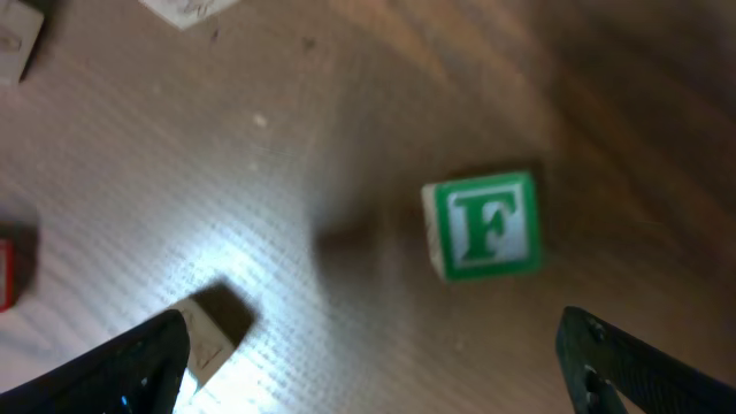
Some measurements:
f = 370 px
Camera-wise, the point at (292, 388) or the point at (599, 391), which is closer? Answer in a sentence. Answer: In the depth comparison of the point at (292, 388) and the point at (599, 391), the closer one is the point at (599, 391).
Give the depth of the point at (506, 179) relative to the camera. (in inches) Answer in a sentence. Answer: In this image, the depth of the point at (506, 179) is roughly 4.4 inches.
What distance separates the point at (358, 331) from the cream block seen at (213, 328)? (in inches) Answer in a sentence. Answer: The 3D distance between the point at (358, 331) and the cream block seen at (213, 328) comes to 2.3 inches.
